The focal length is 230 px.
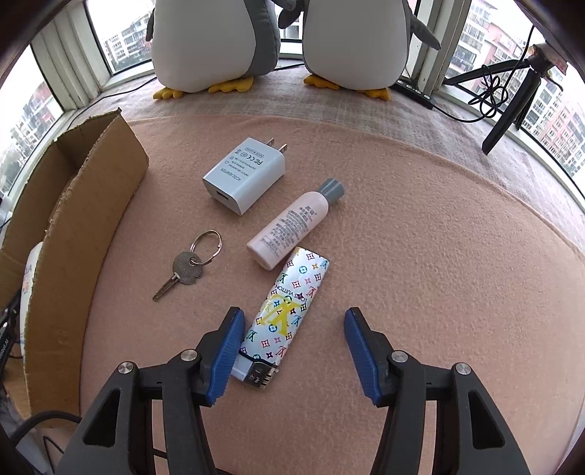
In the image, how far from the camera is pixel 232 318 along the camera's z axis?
0.345 ft

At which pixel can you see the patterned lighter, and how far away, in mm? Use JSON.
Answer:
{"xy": [289, 289], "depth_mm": 116}

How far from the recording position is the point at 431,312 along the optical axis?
0.405 feet

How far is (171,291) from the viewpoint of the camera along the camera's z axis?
0.128 meters

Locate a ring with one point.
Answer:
[219,246]

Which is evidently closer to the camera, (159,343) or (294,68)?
(159,343)

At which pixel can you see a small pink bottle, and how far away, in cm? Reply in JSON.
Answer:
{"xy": [293, 227], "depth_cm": 12.3}

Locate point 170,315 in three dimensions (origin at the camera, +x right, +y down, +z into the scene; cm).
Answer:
(-7.7, 3.9, 12.3)

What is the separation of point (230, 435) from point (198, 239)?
12.7 centimetres

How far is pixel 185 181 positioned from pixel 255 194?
0.067 metres

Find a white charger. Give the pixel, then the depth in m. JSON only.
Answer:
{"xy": [245, 175], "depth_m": 0.132}

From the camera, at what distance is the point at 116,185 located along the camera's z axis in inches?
5.07

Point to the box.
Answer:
(73, 234)

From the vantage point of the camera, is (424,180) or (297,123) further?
(297,123)

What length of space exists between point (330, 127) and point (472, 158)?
6.74 inches

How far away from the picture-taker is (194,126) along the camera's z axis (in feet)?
0.613

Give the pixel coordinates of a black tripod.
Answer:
[512,106]

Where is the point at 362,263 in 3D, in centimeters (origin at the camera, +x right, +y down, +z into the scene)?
(4.3, 0.6, 13.6)

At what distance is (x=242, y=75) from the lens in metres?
0.203

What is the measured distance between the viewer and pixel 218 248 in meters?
0.130

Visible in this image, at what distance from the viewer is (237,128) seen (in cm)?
18.2

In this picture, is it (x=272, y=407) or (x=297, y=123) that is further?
(x=297, y=123)

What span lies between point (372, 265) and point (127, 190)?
195mm
